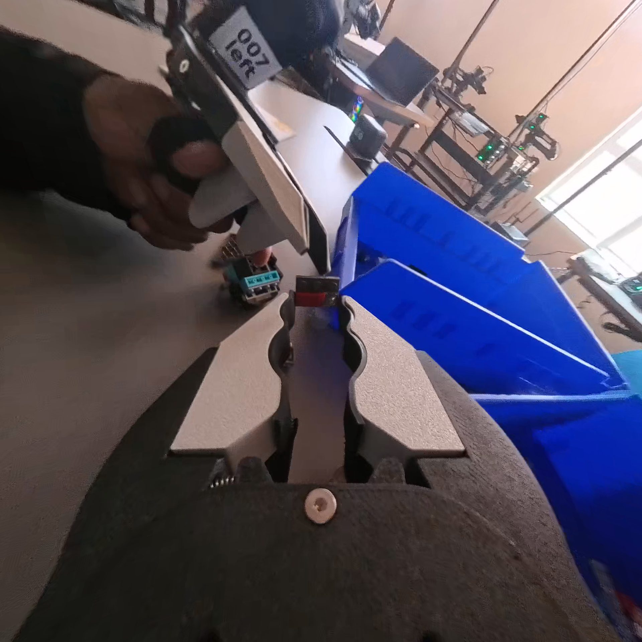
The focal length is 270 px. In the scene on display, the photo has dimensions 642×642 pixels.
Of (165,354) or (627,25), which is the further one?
(627,25)

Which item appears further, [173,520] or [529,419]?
[529,419]

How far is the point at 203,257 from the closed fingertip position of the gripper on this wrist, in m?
0.15

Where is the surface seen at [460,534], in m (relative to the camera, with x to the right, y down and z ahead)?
(0.025, 0.038, 0.047)

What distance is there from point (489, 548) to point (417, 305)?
189mm

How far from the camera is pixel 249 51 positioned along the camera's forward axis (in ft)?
0.59

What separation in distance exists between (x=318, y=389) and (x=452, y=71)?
11.237 ft

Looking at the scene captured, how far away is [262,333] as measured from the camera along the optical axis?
101mm

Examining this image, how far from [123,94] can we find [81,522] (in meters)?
0.20

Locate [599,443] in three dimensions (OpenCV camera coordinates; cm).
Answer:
(28.5, 12.5, 27.6)

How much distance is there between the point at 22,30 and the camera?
1.058 ft

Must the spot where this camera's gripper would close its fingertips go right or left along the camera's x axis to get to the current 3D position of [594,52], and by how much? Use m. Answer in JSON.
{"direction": "right", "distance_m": 1.836}

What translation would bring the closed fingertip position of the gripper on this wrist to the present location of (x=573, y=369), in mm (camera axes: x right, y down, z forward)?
(234, 60, 95)

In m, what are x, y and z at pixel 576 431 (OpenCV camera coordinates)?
(0.277, 0.120, 0.291)

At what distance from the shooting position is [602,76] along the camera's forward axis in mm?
2479

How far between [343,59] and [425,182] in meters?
2.91

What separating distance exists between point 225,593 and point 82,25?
0.68 m

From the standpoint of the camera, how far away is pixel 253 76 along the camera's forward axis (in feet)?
0.63

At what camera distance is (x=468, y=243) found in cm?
38.6

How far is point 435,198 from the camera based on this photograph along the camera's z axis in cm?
35.1

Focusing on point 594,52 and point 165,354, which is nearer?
point 165,354

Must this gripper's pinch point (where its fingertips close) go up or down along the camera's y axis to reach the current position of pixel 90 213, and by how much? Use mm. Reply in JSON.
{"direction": "up", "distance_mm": 75}

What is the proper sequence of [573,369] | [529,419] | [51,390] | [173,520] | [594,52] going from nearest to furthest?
1. [173,520]
2. [51,390]
3. [529,419]
4. [573,369]
5. [594,52]

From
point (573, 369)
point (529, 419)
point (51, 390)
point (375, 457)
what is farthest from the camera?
point (573, 369)

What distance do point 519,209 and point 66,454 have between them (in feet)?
13.15

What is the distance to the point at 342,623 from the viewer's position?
38 mm

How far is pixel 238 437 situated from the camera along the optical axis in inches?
2.58
